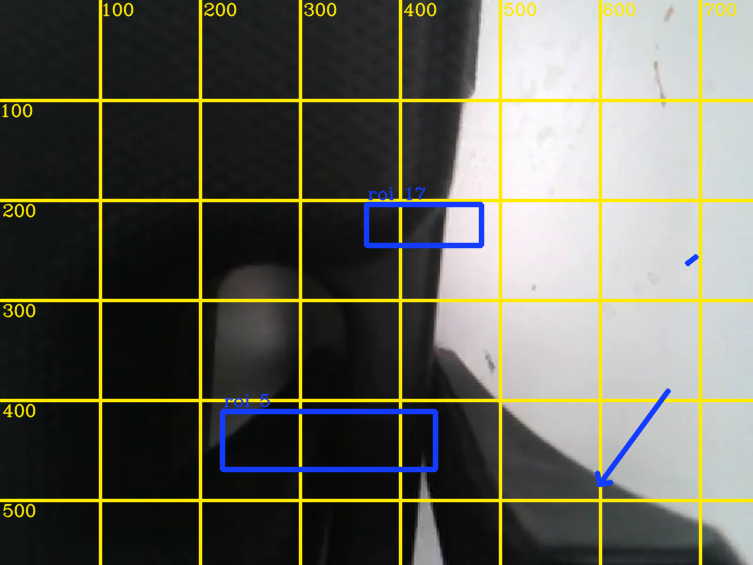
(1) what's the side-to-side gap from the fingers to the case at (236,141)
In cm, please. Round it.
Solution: left by 2 cm
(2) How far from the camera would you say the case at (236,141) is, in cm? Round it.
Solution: 7 cm
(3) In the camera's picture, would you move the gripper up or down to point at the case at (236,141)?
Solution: up
